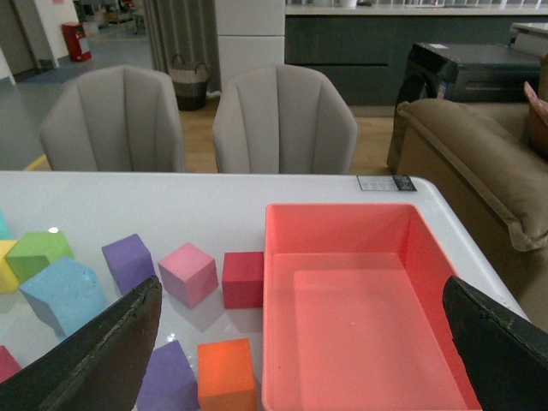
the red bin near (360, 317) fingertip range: 449 mm
